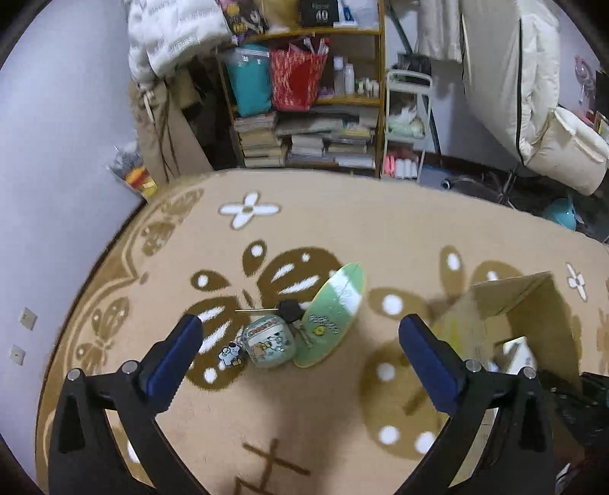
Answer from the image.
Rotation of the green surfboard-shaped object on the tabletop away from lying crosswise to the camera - 58°
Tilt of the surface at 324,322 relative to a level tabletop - 9°
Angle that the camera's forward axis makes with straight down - 39°
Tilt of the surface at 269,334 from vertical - 87°
